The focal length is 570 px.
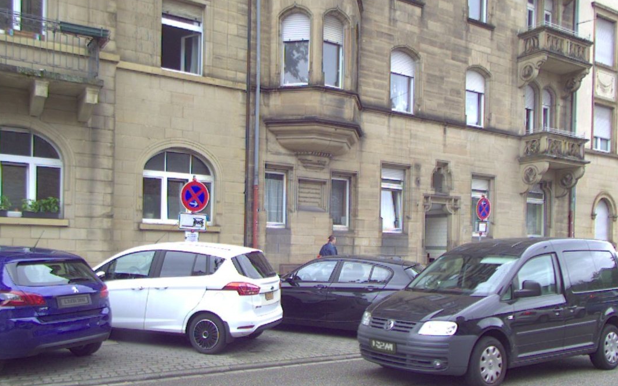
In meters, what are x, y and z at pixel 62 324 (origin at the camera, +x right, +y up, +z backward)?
(-2.97, -1.51, -6.58)

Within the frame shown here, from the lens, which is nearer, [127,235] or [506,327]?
[506,327]

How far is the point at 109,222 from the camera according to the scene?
43.0 feet

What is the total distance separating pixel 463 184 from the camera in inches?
810

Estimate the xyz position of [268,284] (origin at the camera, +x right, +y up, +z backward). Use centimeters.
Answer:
(-64, -138, -894)

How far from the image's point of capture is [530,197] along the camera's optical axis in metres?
23.3

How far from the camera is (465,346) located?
663 cm

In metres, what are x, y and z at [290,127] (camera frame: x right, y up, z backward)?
(-0.54, 1.72, -15.98)

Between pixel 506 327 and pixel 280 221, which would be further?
pixel 280 221

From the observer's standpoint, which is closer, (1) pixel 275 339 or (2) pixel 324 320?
(1) pixel 275 339

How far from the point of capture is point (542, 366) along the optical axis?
26.2 feet

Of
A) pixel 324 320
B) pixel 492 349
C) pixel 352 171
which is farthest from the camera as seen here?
pixel 352 171

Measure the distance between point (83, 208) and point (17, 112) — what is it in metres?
2.38

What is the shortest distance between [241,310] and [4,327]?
10.4ft

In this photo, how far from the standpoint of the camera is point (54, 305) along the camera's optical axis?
21.7 feet

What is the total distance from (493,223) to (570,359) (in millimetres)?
13224

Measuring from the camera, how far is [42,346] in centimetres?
645

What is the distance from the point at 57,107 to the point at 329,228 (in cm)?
816

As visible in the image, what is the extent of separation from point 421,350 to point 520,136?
1699 centimetres

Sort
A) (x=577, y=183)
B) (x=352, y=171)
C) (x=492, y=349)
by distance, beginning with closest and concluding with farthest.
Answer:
(x=492, y=349) → (x=352, y=171) → (x=577, y=183)

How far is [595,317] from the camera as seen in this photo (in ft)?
26.8

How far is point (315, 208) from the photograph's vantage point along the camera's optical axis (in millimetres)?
16890

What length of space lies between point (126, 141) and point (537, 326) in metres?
10.1
